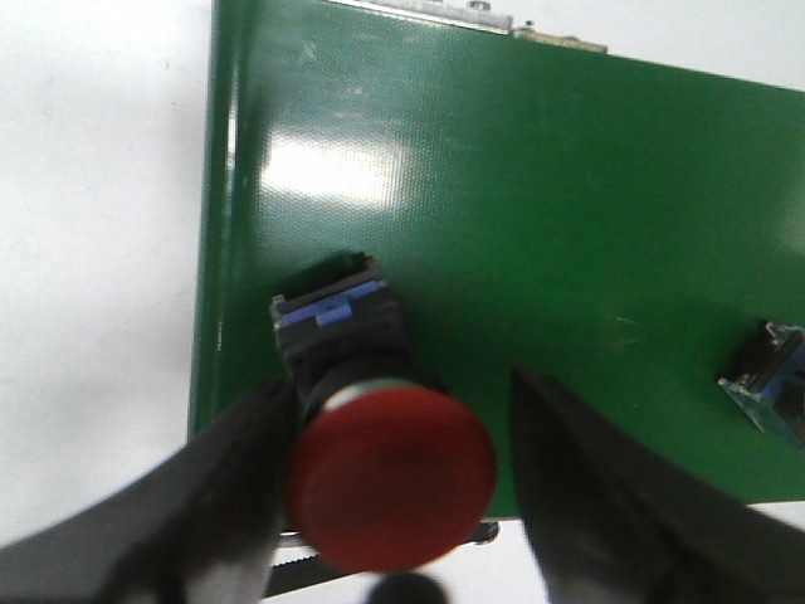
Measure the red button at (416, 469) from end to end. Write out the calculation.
Real size ≈ 3.5 cm
Edges: (292, 522), (488, 439)
Apparent size = sqrt((488 - 292)^2 + (522 - 439)^2) = 213 px
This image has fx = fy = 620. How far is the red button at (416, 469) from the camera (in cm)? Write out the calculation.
Depth = focal length * real size / apparent size = 620 * 3.5 / 213 = 10.2 cm
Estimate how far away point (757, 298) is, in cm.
21.9
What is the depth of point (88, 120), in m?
0.21
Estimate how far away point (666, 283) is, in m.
0.21
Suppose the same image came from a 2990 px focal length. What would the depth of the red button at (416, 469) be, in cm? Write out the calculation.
Depth = focal length * real size / apparent size = 2990 * 3.5 / 213 = 49.1 cm
